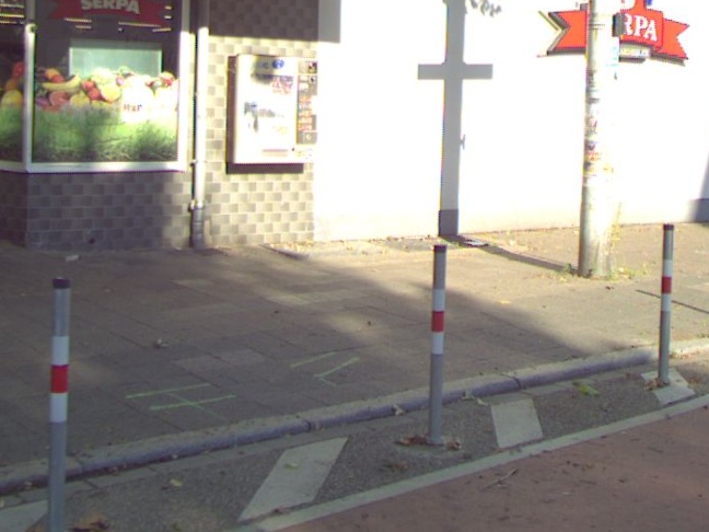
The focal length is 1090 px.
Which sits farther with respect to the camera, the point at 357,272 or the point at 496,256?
the point at 496,256

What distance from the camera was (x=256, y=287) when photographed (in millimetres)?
8703

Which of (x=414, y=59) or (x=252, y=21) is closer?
(x=252, y=21)

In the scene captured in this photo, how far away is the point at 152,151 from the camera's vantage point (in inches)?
400

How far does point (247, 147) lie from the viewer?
10448 mm

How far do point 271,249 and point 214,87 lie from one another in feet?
5.32

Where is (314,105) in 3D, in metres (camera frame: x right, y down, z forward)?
(-0.40, -1.55, 10.80)

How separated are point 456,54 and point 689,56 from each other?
3.96 meters

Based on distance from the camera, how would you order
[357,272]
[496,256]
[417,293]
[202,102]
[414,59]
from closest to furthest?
[417,293], [357,272], [202,102], [496,256], [414,59]

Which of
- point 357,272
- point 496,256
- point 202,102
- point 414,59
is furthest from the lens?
point 414,59

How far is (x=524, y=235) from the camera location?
41.0 ft

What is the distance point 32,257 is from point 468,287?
3.71 m

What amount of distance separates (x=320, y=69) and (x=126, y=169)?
223 centimetres

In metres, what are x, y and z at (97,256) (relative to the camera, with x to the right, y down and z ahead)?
(-2.27, -0.09, 9.62)

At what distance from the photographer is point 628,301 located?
896cm

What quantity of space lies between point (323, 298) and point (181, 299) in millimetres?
1090

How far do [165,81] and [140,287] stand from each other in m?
2.41

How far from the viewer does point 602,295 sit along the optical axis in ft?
29.9

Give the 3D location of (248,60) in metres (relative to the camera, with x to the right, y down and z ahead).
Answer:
(-1.03, -1.90, 10.31)

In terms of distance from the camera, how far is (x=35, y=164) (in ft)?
31.3

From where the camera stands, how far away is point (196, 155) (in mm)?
10408

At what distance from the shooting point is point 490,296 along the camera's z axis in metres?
8.90
